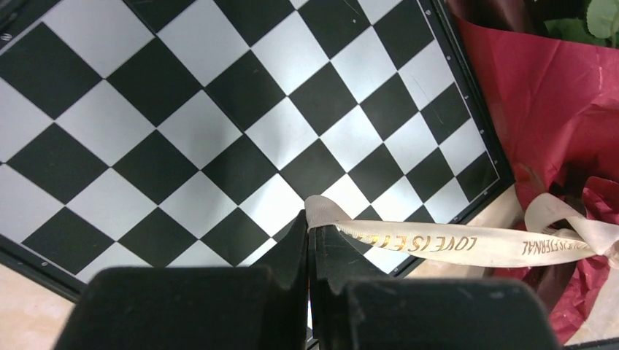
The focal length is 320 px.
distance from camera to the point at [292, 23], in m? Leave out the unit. 0.186
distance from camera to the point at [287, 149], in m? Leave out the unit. 0.211
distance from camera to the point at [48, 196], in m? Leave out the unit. 0.180
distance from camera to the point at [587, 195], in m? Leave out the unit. 0.243
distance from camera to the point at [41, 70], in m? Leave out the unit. 0.159
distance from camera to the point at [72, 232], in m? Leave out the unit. 0.190
